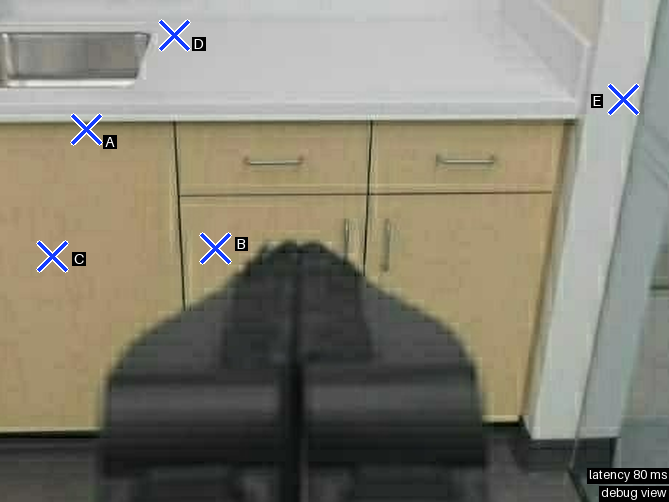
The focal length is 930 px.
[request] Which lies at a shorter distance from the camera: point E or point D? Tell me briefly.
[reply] That's point E.
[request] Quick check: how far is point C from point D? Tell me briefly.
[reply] 1.7 feet
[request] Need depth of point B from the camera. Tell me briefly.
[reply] Depth: 5.4 feet.
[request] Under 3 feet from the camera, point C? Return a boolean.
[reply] False
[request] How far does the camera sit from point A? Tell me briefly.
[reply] 5.0 feet.
